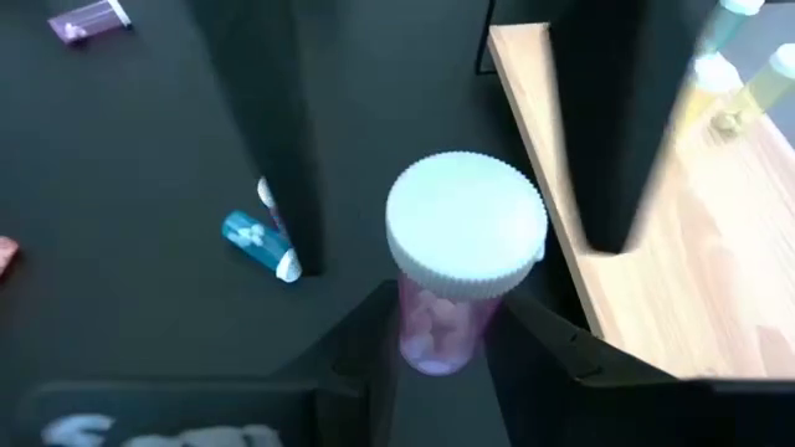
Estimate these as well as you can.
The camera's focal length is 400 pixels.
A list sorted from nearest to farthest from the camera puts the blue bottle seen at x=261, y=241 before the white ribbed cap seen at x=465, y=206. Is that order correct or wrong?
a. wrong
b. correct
a

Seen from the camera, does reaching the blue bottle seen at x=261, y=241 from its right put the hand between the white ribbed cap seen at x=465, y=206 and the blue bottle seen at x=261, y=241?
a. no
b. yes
b

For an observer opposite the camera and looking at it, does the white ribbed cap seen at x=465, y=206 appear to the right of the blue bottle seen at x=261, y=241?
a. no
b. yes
a

